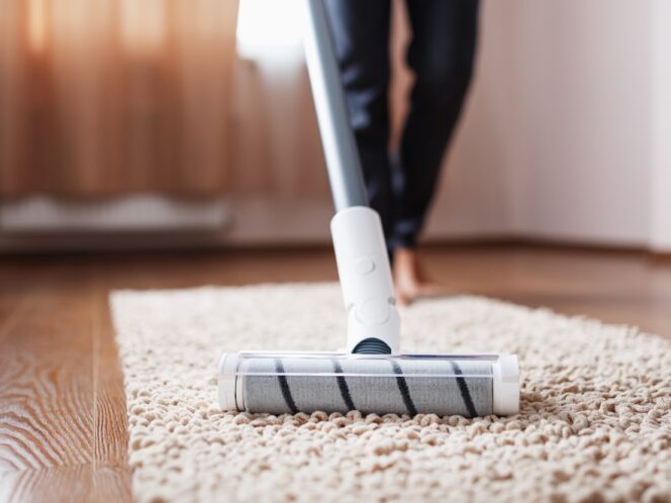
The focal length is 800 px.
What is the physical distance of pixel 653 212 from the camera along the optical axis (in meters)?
2.57

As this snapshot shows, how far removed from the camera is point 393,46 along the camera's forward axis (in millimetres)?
3058

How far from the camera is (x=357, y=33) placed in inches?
54.8

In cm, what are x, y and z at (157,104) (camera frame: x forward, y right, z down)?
(276, -61, -51)

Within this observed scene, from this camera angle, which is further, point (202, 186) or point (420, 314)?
point (202, 186)

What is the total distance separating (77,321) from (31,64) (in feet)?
5.25

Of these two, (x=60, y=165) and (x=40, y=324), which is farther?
(x=60, y=165)

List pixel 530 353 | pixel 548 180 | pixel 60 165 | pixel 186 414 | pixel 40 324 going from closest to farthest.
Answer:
pixel 186 414 < pixel 530 353 < pixel 40 324 < pixel 60 165 < pixel 548 180

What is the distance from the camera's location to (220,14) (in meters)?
2.78

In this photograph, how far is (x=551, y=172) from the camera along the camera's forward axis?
3.23 m

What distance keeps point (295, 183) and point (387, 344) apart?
7.43 ft

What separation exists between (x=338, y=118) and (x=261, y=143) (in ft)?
6.90

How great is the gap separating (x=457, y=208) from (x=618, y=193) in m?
0.74

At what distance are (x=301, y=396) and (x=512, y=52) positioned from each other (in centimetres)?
302

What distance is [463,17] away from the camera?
1.46 m

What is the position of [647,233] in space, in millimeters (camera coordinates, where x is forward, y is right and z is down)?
(2724, 1066, -60)

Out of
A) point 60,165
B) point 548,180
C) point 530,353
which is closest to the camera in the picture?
point 530,353

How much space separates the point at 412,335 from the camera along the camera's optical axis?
1149mm

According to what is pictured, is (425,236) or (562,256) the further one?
(425,236)

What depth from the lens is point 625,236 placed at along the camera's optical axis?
2.81 metres

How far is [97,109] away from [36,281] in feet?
2.83

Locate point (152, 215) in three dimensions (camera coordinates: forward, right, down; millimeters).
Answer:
(2807, -643, -126)

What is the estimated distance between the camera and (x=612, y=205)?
2.87 m
